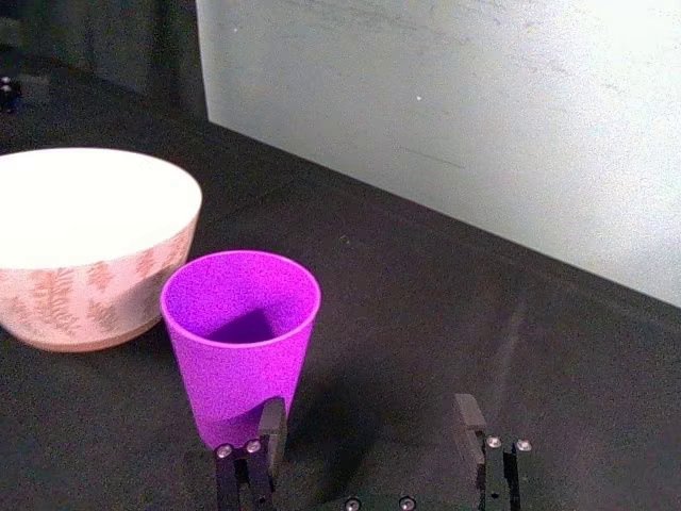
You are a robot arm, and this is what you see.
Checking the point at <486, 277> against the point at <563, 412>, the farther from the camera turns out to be the point at <486, 277>.
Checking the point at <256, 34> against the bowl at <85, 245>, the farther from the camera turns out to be the point at <256, 34>.
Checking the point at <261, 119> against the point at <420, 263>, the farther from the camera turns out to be the point at <261, 119>.
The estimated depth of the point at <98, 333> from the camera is 8.7 inches.
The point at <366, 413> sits 9.4 inches from the camera.
